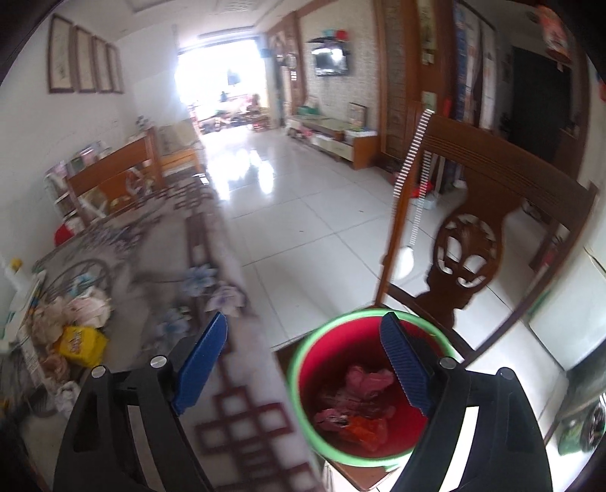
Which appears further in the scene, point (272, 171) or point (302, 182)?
point (272, 171)

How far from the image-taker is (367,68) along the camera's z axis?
1.885 metres

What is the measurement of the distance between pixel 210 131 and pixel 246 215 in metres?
3.698

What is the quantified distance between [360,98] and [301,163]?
3.616 feet

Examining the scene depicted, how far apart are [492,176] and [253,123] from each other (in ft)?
16.372

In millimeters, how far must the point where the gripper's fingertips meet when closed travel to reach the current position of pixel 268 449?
150

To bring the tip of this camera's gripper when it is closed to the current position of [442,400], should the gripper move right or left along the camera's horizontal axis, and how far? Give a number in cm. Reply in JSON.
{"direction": "right", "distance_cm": 4.1}

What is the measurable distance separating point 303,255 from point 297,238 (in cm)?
16.9

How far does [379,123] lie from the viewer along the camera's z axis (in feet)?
6.954

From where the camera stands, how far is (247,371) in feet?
0.736

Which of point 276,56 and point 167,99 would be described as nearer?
point 167,99

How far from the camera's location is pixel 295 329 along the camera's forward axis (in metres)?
1.076

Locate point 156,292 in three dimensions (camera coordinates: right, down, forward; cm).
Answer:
(-23.6, 6.0, 31.8)

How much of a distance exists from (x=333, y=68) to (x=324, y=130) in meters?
0.949

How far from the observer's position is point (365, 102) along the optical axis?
221.1 centimetres

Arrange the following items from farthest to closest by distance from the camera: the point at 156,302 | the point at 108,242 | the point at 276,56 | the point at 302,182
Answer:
1. the point at 276,56
2. the point at 302,182
3. the point at 108,242
4. the point at 156,302

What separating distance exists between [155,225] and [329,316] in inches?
34.82

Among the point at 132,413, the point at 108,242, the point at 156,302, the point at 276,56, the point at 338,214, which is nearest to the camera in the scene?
the point at 132,413

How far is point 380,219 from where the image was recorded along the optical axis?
167.3cm

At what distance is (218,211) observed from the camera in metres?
0.501

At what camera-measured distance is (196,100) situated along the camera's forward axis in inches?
144.17

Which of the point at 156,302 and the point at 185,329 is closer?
the point at 185,329

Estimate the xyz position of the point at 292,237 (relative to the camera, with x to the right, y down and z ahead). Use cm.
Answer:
(-7.7, -12.5, 159.9)

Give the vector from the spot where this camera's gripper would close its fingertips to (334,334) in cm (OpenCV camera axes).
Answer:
(4.8, 8.9, 22.4)

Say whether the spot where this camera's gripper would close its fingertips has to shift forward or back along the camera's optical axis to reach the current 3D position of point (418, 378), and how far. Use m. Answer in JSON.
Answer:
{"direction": "back", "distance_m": 0.061}

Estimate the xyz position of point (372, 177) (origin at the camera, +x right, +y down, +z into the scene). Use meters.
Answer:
(0.704, -0.791, 2.213)

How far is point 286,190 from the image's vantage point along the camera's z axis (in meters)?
2.123
